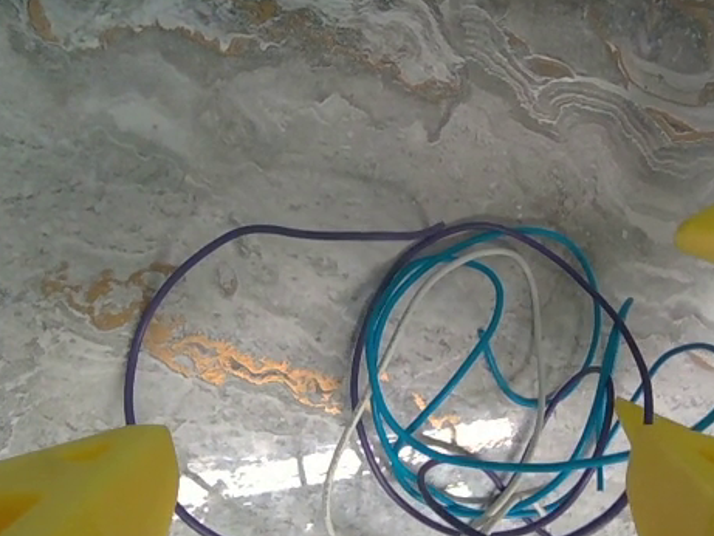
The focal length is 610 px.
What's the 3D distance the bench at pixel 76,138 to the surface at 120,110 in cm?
1.0cm.
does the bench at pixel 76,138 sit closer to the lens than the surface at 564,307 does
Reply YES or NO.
YES.
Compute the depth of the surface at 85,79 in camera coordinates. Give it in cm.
12.6cm.
